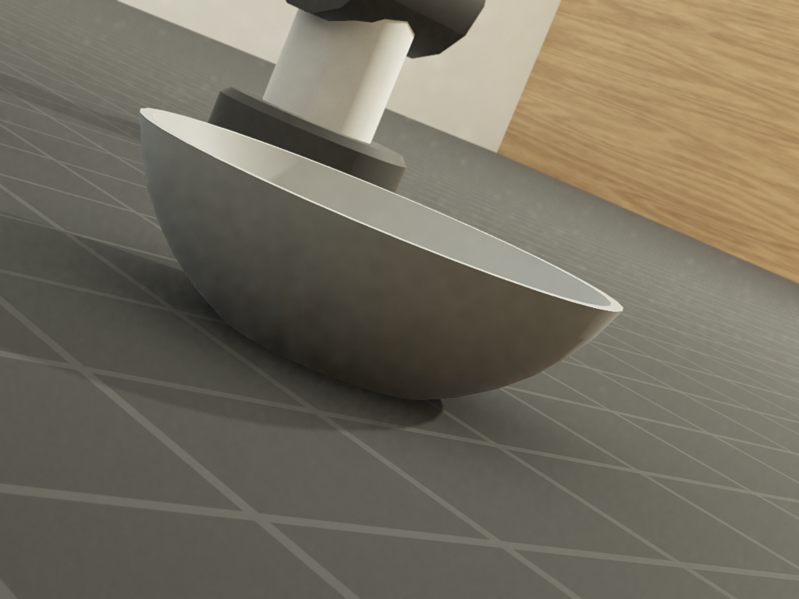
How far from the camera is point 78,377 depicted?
241 millimetres

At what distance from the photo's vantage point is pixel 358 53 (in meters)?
0.67

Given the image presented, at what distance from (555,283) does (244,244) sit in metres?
0.10

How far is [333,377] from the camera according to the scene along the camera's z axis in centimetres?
32.1

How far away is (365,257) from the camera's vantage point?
0.29 m

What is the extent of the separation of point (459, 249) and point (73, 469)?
210 mm

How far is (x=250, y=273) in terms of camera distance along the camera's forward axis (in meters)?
0.30

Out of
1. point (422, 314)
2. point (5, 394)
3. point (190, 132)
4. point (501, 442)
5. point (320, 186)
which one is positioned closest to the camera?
point (5, 394)

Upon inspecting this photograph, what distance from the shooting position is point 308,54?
2.207 feet

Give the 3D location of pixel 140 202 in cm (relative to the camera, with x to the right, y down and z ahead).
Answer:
(-8.1, -3.1, 46.1)

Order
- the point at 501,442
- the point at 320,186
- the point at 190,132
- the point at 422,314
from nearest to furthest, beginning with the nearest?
the point at 422,314 → the point at 501,442 → the point at 190,132 → the point at 320,186

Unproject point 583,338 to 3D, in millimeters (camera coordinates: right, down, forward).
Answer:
(40, 8, 321)

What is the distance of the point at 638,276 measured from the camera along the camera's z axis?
3.873 feet

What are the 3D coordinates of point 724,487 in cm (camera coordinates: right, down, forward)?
(8.6, 5.0, 38.8)

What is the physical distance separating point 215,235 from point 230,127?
37.4 centimetres

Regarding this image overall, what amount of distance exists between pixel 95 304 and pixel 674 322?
0.61m

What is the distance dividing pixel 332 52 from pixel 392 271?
39.8cm

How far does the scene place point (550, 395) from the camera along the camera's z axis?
419 mm

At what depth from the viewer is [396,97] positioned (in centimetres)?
441.9

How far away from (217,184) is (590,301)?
0.348ft

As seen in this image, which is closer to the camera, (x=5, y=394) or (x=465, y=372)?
(x=5, y=394)

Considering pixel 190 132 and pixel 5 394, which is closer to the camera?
pixel 5 394

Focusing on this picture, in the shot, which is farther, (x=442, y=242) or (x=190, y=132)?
(x=442, y=242)
